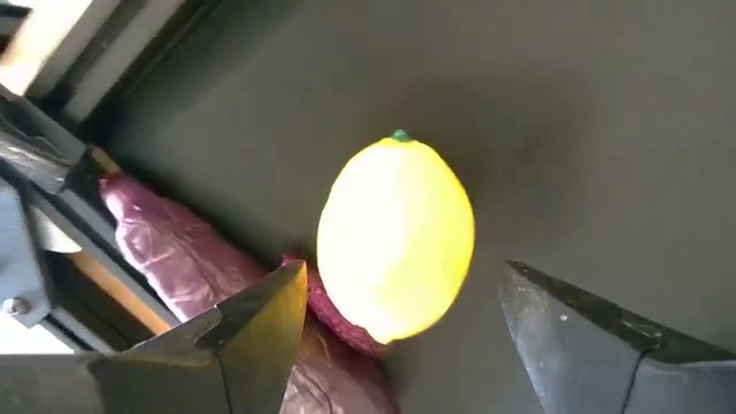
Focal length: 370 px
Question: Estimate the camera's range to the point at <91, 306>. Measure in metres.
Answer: 0.179 m

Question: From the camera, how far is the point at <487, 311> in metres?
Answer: 0.168 m

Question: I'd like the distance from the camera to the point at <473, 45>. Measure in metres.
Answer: 0.127 m

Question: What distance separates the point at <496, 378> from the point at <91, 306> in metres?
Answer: 0.201 m

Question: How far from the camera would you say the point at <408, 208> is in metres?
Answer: 0.100 m

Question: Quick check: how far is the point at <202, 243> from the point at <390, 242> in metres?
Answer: 0.084 m

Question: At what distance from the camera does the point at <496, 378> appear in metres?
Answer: 0.183 m

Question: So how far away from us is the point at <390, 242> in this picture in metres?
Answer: 0.100 m

